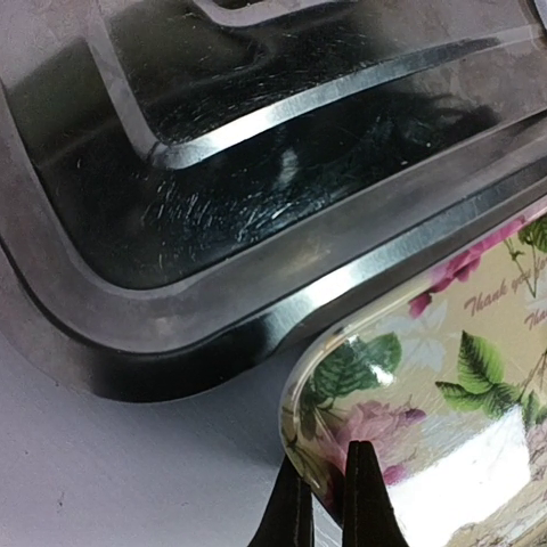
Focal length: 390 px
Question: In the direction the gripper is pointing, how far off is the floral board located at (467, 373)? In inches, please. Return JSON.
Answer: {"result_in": 0.9}

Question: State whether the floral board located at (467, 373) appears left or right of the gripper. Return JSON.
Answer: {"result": "right"}

